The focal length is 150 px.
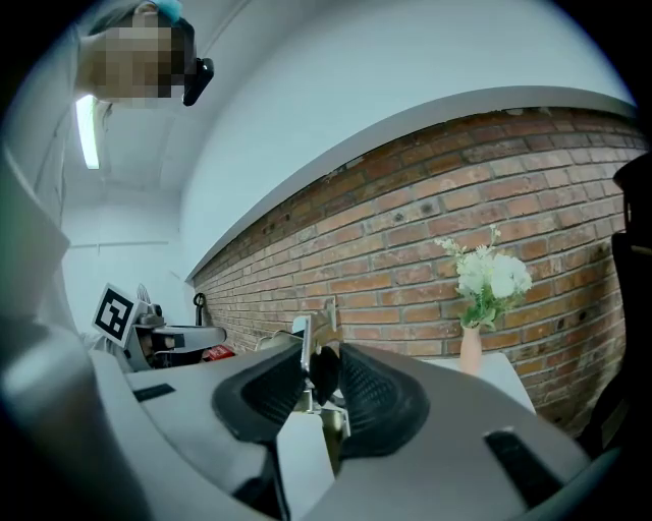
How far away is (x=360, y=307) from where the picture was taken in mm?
509

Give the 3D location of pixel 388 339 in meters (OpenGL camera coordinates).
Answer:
(0.203, -0.246, -0.453)

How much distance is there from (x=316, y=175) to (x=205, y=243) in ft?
3.532

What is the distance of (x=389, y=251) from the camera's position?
1.467 ft

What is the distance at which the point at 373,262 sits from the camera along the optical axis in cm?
47.7

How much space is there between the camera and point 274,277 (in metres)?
0.762

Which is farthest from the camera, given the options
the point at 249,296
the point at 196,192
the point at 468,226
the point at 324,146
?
the point at 196,192

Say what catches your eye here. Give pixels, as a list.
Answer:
- clip (315, 334)

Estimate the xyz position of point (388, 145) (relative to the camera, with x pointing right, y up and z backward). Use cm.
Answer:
(20.6, 39.0, -41.5)

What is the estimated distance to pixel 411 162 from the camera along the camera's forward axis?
386mm

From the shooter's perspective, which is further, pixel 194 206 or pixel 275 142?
pixel 194 206

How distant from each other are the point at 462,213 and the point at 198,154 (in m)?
2.455

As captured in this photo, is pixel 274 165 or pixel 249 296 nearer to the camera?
pixel 274 165

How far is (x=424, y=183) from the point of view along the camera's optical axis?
374 millimetres

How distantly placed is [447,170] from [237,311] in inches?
55.39

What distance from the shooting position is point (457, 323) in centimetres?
33.7

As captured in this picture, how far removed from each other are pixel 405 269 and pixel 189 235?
6.771 ft

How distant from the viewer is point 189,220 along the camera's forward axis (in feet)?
4.627
